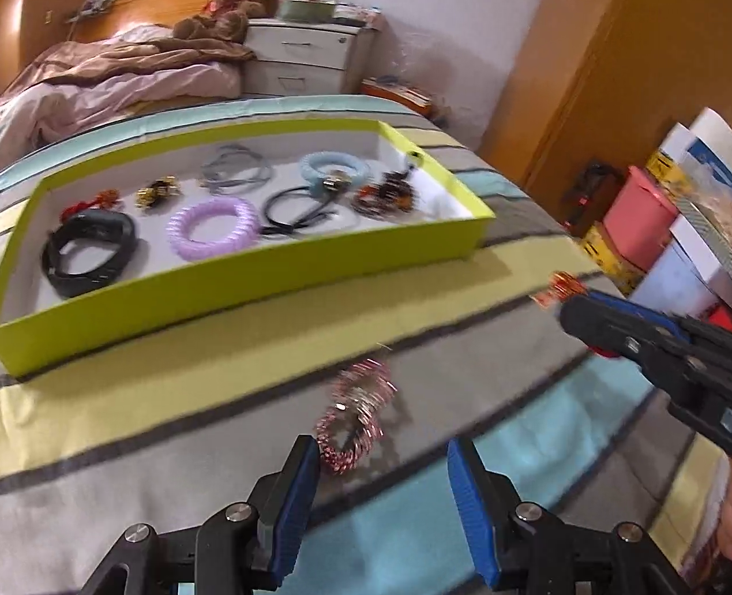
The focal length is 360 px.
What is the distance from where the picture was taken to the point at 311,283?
0.172 m

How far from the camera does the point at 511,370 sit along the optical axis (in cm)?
16.5

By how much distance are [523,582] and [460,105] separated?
1.749m

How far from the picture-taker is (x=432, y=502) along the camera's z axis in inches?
4.44

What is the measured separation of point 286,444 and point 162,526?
0.057 m

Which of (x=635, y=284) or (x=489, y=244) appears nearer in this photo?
(x=489, y=244)

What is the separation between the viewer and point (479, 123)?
1.495 metres

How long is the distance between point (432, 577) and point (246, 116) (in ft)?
1.321

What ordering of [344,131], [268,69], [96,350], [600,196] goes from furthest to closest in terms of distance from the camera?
[268,69] > [600,196] > [344,131] > [96,350]

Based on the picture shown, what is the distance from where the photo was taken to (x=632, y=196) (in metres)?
0.704

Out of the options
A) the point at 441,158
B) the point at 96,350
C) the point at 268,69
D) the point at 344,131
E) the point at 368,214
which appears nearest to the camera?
the point at 96,350

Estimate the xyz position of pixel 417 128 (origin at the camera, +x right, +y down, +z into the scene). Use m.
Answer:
(0.058, -0.204, 0.386)

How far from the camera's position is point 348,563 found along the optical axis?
0.093 m

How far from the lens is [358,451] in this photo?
12.3 cm

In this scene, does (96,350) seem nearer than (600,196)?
Yes

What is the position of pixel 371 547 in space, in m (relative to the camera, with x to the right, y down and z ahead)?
(0.001, 0.084, 0.098)

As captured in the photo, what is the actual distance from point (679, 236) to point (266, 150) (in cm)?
82.1

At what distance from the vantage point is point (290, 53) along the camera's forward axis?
1.006m

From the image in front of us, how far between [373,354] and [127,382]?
10.9cm

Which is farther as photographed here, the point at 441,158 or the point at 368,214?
the point at 441,158

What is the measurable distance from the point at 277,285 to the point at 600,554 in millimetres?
158

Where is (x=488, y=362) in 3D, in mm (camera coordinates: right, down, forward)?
(60, 31, 165)

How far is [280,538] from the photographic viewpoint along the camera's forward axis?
6.4 centimetres
